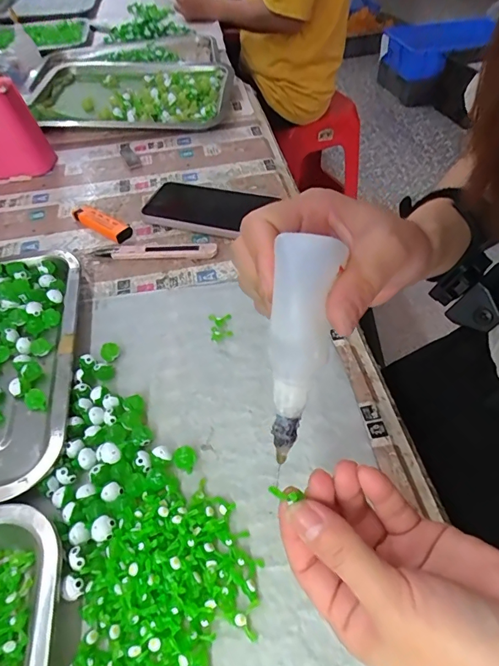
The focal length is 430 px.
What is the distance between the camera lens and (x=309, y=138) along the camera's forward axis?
51.15 inches

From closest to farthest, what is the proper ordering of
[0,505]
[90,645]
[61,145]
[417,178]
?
[90,645] < [0,505] < [61,145] < [417,178]

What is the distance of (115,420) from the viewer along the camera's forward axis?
0.326 m

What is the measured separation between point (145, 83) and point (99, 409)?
60.4cm

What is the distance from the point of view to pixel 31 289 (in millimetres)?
425

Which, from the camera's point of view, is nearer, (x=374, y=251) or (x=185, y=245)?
(x=374, y=251)

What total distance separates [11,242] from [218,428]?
353 mm

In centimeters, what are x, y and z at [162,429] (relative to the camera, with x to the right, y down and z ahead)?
(-6.7, 7.4, 33.2)

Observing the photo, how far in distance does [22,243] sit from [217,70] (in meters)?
0.466

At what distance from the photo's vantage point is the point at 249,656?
23.7cm

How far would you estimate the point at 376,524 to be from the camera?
0.684 ft

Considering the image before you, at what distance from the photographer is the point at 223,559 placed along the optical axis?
0.264m

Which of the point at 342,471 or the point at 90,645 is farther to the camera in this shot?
the point at 90,645

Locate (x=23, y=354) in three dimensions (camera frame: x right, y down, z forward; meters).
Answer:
(-0.195, 0.019, 0.373)

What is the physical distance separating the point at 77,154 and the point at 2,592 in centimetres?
56.5

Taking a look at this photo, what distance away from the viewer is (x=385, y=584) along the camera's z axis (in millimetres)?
167

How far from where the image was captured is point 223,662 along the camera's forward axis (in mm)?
236

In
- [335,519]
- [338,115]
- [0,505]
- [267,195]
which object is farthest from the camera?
[338,115]

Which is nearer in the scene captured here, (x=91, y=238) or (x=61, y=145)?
(x=91, y=238)

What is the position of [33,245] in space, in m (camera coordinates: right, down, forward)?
(-0.248, -0.100, 0.495)

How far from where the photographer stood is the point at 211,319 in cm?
40.2

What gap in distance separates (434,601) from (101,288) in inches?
15.20

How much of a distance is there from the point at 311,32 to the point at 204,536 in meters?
1.143
